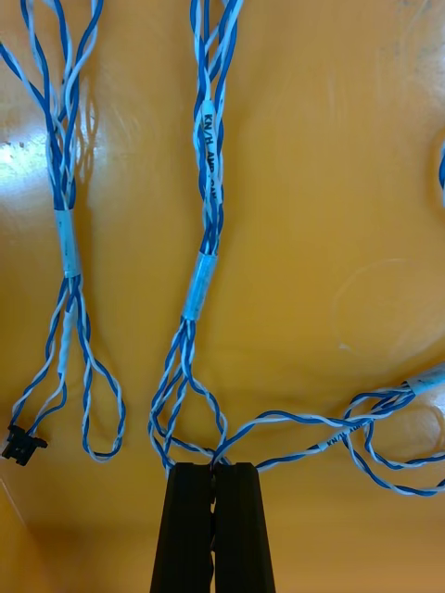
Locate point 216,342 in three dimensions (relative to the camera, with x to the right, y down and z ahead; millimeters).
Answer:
(1, 14, 113)

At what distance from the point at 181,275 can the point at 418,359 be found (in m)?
0.075

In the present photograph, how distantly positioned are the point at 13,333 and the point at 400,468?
13.9 cm

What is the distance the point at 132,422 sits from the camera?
12.9 cm

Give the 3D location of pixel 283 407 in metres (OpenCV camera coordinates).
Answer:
(0.023, 0.037, 0.120)

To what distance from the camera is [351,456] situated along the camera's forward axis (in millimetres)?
125

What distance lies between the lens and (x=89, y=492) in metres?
0.145

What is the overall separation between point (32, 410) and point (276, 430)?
87 mm

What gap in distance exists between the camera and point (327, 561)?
0.148m

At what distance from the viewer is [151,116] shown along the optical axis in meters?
0.091

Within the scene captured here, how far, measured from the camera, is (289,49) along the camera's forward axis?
0.083 m

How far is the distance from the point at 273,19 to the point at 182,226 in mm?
52

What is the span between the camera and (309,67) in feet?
0.276

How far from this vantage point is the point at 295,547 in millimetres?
146

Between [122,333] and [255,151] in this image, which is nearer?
[255,151]

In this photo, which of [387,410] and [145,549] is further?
[145,549]

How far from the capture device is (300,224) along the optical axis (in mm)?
98

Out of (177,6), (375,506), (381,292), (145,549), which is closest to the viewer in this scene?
(177,6)

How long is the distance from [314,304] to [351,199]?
0.100 ft

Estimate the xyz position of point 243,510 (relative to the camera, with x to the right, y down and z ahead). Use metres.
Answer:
(0.007, 0.052, 0.088)

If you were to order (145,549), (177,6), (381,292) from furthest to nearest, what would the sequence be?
1. (145,549)
2. (381,292)
3. (177,6)

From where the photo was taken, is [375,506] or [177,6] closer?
[177,6]

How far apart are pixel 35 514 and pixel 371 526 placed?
137mm
